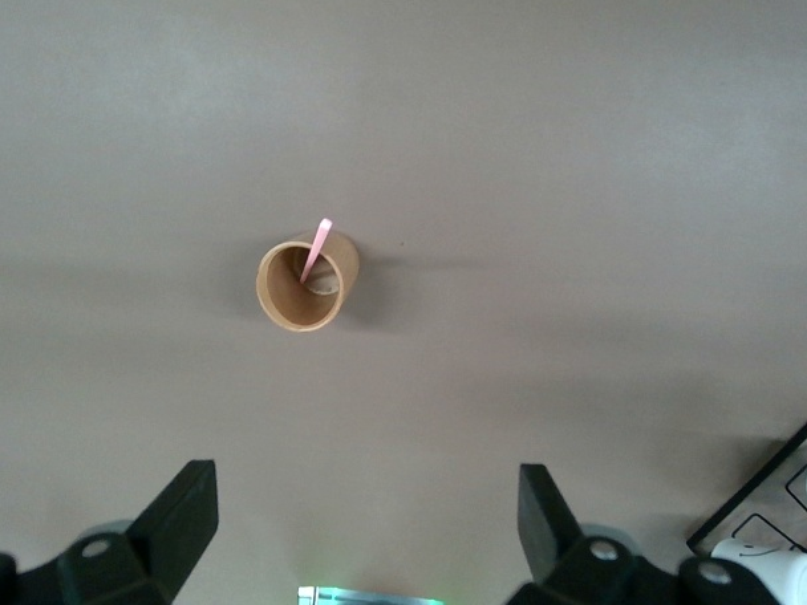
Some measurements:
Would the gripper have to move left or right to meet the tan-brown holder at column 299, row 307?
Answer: left
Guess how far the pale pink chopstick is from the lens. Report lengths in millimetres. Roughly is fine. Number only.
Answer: 363
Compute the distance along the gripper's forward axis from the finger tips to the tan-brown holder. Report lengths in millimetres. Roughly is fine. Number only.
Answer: 352
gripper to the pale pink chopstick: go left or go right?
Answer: left
